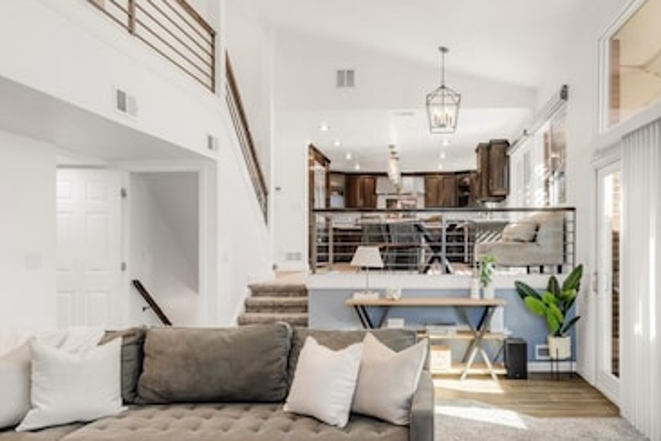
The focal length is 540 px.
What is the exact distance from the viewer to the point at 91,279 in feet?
20.4

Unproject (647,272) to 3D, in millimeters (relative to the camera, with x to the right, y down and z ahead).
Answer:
(2216, 360, 3576)

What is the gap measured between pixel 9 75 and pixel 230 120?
10.6 ft

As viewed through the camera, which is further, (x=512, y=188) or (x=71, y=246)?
(x=512, y=188)

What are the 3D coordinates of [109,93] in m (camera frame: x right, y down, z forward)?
(-1.57, -0.91, 4.15)

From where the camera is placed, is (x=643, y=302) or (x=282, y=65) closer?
(x=643, y=302)

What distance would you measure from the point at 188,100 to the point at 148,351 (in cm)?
283

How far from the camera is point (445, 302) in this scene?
5.36 m

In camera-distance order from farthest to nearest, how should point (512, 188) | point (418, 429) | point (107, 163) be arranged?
1. point (512, 188)
2. point (107, 163)
3. point (418, 429)

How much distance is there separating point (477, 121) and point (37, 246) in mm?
6439

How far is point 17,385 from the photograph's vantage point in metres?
3.00

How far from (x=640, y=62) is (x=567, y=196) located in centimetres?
202

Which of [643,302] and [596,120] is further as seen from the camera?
[596,120]

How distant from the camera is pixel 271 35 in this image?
7480mm

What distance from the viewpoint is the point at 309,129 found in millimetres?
9208

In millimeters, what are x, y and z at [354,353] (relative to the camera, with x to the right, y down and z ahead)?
(143, 736, 2987)

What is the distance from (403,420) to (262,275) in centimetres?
469

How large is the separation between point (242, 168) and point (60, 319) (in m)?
2.55

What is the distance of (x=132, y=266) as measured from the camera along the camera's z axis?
6428 millimetres

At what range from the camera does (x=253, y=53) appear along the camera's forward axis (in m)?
7.70

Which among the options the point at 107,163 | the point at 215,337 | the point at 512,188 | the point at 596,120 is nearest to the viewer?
the point at 215,337

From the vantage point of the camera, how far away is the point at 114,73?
424cm

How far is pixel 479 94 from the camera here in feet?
25.2
